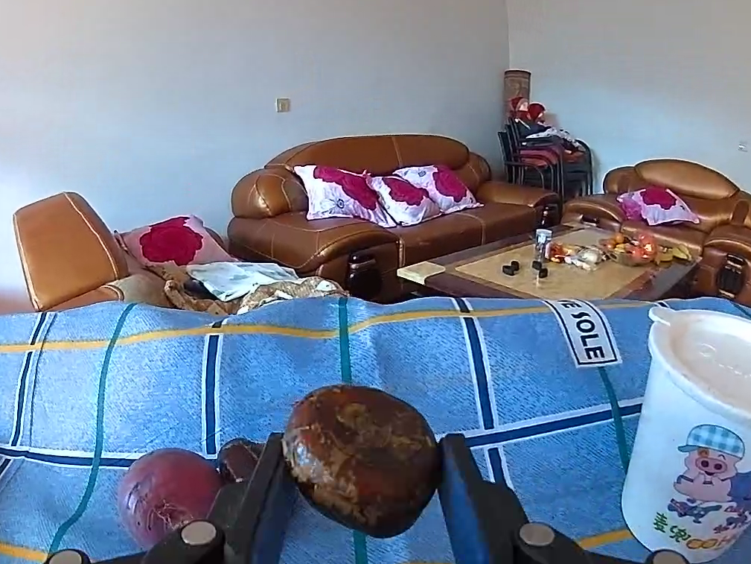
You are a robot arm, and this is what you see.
In terms of distance to the camera, between the white cartoon mug and the purple fruit at (170, 489) the larger belongs to the purple fruit.
distance from the brown mottled fruit at (359, 452) to the white cartoon mug at (736, 401) is roughly 13.8 centimetres
The breadth of the brown mottled fruit at (359, 452) is about 3.9 centimetres.
